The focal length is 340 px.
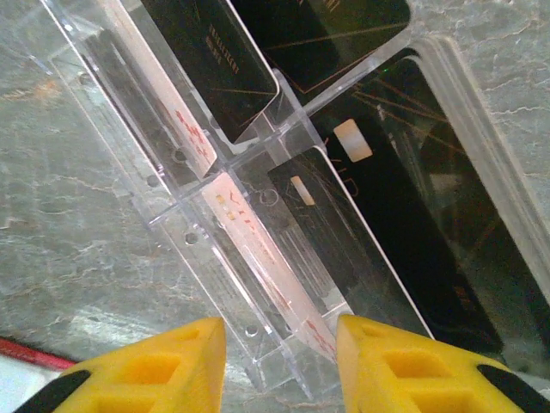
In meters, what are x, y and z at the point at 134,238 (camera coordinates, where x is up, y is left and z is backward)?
(-0.019, 0.078, -0.182)

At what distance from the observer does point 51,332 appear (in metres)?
0.186

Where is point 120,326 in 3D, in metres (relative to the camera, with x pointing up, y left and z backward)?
(-0.069, 0.088, -0.187)

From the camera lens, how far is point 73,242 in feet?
0.593

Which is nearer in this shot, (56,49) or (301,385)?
(56,49)

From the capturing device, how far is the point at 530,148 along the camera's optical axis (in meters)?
0.186

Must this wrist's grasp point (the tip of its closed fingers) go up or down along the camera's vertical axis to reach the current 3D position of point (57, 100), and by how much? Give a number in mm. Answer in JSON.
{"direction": "up", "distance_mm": 89}

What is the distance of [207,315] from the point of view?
18.8 centimetres

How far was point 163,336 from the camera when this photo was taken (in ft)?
0.256

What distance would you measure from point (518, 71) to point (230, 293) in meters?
0.199

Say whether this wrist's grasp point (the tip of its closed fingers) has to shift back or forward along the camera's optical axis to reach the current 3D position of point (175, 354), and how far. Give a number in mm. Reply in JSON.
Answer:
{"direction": "back", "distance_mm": 23}

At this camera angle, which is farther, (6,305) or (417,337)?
(6,305)

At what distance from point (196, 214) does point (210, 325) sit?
0.105 m

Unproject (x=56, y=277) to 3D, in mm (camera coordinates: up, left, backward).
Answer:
(-40, 122, -182)

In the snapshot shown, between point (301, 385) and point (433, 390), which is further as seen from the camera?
point (301, 385)

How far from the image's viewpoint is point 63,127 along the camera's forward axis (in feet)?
0.571

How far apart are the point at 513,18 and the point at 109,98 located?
0.217 m

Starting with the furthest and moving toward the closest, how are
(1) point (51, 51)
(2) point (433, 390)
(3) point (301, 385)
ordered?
(3) point (301, 385), (1) point (51, 51), (2) point (433, 390)

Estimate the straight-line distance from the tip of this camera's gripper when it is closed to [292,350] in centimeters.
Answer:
11.2

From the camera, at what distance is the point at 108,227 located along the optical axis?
181 millimetres

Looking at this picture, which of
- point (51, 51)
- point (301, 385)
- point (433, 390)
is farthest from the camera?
point (301, 385)

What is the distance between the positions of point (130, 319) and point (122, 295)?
0.048ft

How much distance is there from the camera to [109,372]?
6.4 cm

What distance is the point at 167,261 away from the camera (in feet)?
0.604

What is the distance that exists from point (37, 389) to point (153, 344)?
16.8cm

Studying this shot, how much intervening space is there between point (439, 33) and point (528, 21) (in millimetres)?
49

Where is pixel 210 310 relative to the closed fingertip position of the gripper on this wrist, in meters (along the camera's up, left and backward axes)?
(-0.025, 0.038, -0.095)
